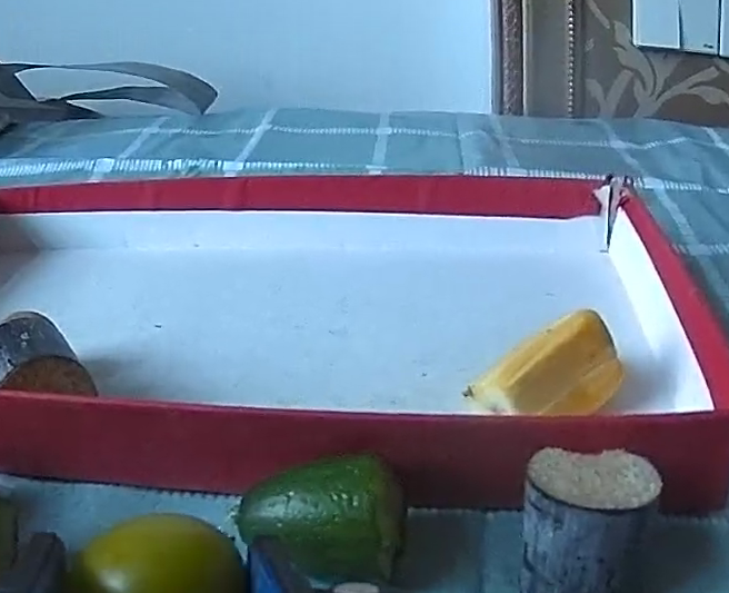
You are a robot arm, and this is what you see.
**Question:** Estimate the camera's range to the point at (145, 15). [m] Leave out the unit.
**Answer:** 0.795

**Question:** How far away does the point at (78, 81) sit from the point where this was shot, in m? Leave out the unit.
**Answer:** 0.649

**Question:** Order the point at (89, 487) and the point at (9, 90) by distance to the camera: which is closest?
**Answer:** point at (89, 487)

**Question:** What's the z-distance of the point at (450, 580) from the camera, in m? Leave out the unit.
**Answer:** 0.207

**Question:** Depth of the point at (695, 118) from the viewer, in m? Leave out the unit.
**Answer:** 0.743

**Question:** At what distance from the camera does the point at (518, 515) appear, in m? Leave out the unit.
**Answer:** 0.229

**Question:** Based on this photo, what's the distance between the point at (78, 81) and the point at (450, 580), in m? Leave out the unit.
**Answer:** 0.572

